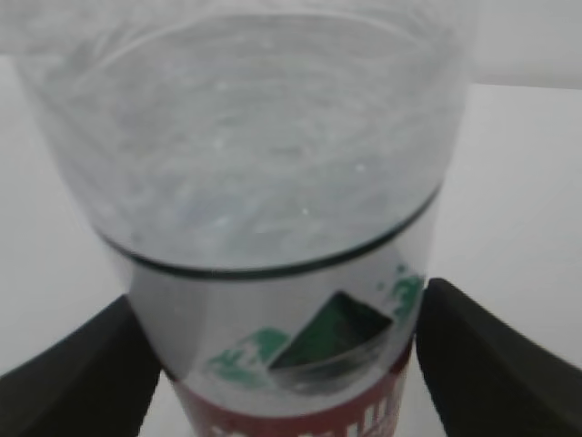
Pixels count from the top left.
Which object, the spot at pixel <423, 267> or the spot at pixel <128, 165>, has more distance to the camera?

The spot at pixel <128, 165>.

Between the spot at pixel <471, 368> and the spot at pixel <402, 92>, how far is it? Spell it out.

Twenty-eight centimetres.

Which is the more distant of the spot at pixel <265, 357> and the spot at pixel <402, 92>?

The spot at pixel <402, 92>.

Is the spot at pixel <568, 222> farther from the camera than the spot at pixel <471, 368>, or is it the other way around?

The spot at pixel <568, 222>.

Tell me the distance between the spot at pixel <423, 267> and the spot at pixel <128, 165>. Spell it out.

Nineteen centimetres.

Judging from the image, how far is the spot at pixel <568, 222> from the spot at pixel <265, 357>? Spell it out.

Twenty-one centimetres.

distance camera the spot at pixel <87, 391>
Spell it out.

Seven centimetres.

